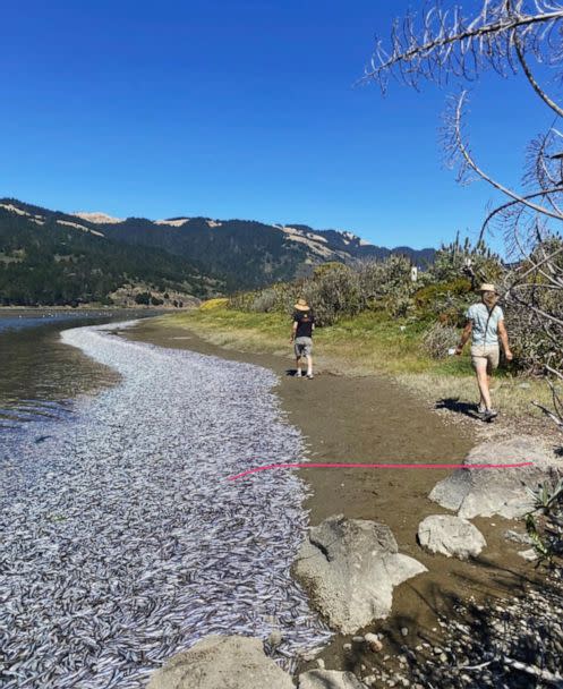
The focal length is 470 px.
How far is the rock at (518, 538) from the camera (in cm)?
637.9
